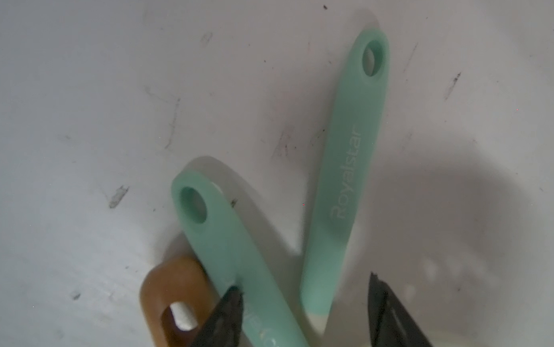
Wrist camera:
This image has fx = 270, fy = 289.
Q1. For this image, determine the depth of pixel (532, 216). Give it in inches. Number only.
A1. 5.3

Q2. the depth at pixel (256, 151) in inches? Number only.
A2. 4.4

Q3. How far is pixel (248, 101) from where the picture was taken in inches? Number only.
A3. 4.2

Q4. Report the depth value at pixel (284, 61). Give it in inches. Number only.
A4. 4.1

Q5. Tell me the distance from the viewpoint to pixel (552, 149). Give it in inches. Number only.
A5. 5.0

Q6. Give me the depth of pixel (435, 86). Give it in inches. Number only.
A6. 4.5

